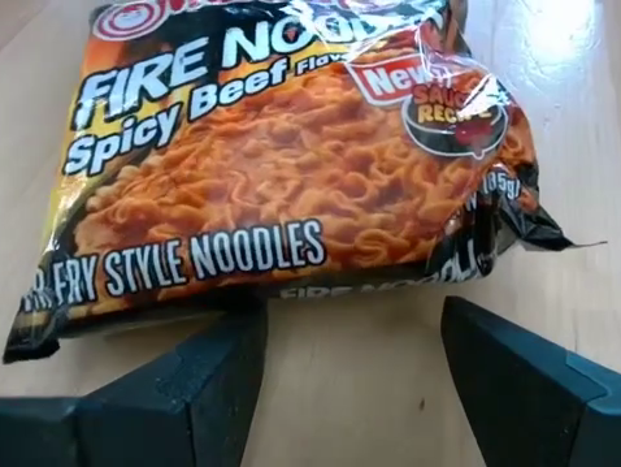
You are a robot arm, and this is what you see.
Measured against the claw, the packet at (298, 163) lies left.
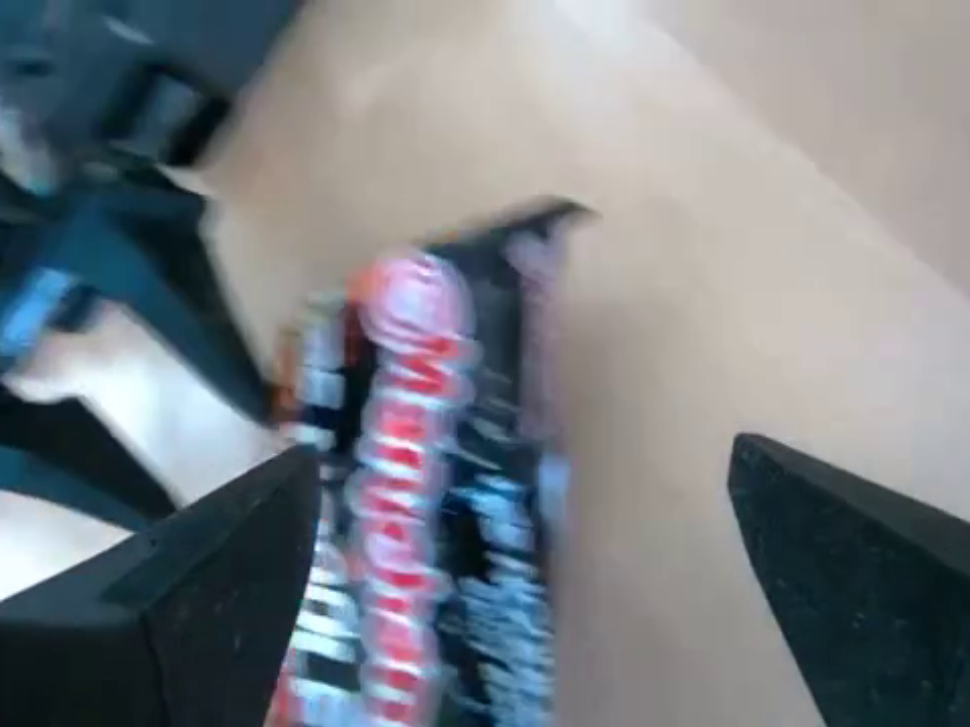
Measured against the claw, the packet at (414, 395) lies left.
